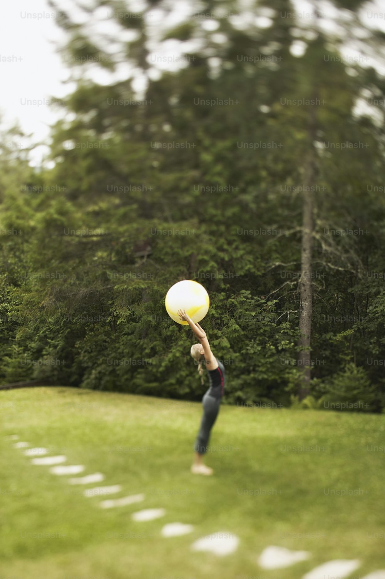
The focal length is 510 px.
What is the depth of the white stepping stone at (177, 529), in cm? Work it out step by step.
Opposite edges: (161, 531), (193, 528)
Actual span: about 29.9 cm
Span in the image = sqrt((193 - 161)^2 + (531 - 528)^2) = 32 px
Depth = focal length * actual span / span in the image = 510 * 29.9 / 32 = 476.5 cm
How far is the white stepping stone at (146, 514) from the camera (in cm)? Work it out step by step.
Opposite edges: (131, 517), (165, 513)
Actual span: about 33.4 cm
Span in the image = sqrt((165 - 131)^2 + (517 - 513)^2) = 34 px
Depth = focal length * actual span / span in the image = 510 * 33.4 / 34 = 501.0 cm
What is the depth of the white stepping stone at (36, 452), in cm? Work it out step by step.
Opposite edges: (24, 453), (48, 450)
Actual span: about 32.7 cm
Span in the image = sqrt((48 - 24)^2 + (453 - 450)^2) = 24 px
Depth = focal length * actual span / span in the image = 510 * 32.7 / 24 = 694.9 cm
